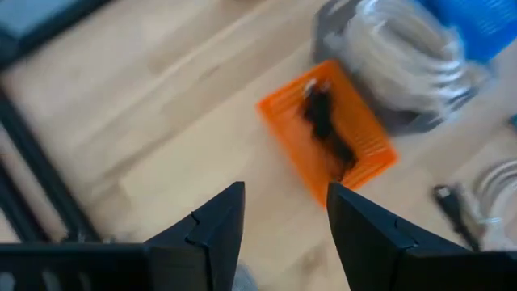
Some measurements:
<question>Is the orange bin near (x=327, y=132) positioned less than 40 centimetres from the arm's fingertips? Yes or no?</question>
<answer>Yes.</answer>
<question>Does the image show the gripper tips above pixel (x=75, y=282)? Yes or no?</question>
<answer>Yes.</answer>
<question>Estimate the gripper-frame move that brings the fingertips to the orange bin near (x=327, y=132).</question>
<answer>Right by 8.0 centimetres / down by 4.8 centimetres / forward by 24.9 centimetres.</answer>
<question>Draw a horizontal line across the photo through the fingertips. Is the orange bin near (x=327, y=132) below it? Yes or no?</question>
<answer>No.</answer>
